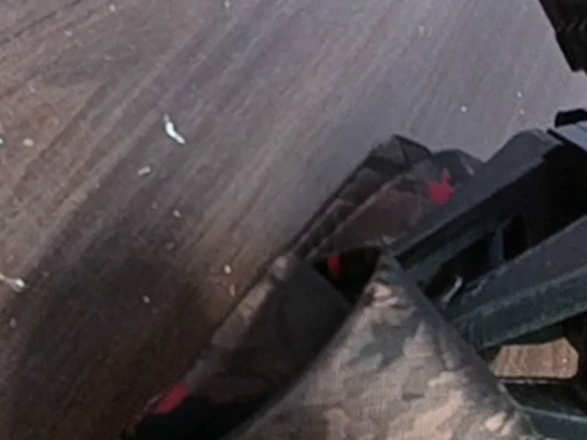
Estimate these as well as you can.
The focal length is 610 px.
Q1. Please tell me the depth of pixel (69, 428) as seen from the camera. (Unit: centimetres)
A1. 12 centimetres

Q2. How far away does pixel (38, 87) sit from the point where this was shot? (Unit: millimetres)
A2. 143 millimetres

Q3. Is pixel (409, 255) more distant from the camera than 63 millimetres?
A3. yes

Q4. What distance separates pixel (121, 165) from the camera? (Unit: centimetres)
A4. 15 centimetres

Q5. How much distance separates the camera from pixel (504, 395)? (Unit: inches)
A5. 4 inches

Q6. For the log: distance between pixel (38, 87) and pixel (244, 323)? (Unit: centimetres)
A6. 8 centimetres

